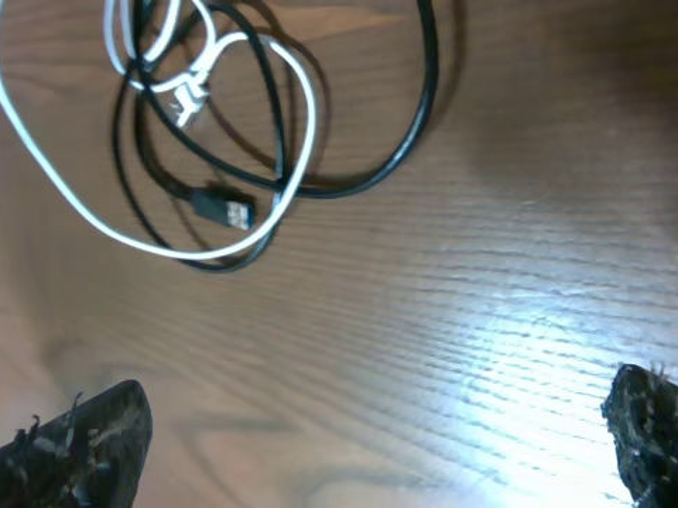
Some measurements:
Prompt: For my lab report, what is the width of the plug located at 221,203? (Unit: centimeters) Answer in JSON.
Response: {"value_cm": 1.8}

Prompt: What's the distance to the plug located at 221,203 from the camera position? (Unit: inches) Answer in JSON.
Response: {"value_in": 8.8}

